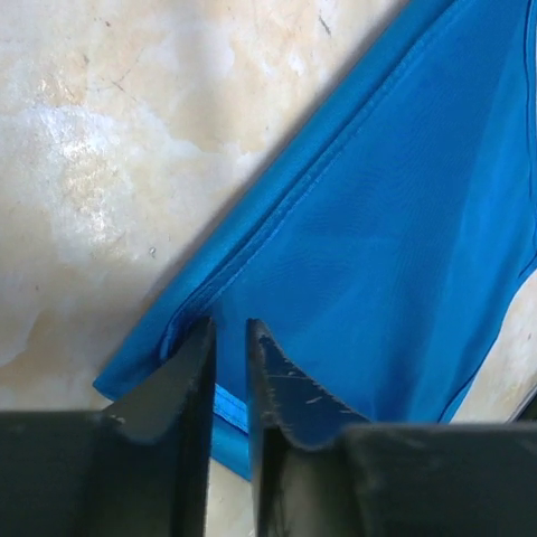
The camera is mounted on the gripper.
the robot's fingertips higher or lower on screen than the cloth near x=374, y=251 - lower
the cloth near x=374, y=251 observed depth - 200 mm
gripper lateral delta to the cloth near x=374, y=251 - 60 mm right
